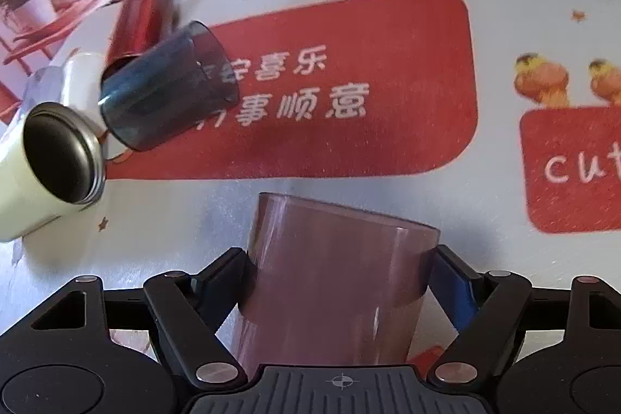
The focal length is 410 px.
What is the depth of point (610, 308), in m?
0.070
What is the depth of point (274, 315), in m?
0.112
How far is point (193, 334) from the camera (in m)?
0.067
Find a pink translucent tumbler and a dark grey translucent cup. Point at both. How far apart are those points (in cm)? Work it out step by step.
Pink translucent tumbler: at (336, 290), depth ≈ 10.9 cm
Dark grey translucent cup: at (182, 81), depth ≈ 25.8 cm
Offset in the image plane ≈ 13.8 cm
Depth offset = 25.8 − 10.9 = 14.9 cm
Straight-line distance = √(offset in the image plane² + depth offset²) = √(13.8² + 14.9²) = 20.3 cm
